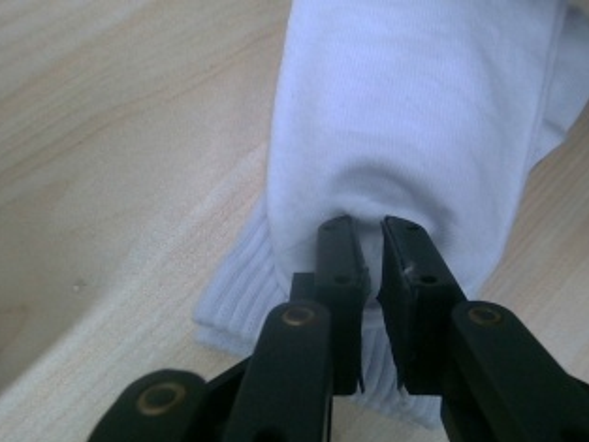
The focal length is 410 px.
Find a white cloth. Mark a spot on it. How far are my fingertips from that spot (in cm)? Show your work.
Where the fingertips would meet: at (362, 253), depth ≈ 11.4 cm
White cloth: at (433, 89), depth ≈ 9.3 cm
Forward = object depth - fingertip depth = 9.3 - 11.4 = -2.1 cm
Right of the fingertips ≈ 1.5 cm
Down from the fingertips ≈ -3.9 cm
Straight-line distance = sqrt(forward^2 + right^2 + down^2) = sqrt((-2.1)^2 + 1.5^2 + (-3.9)^2) = 4.7 cm
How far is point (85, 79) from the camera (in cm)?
12.5
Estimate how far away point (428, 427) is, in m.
0.12
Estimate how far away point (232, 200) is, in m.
0.13
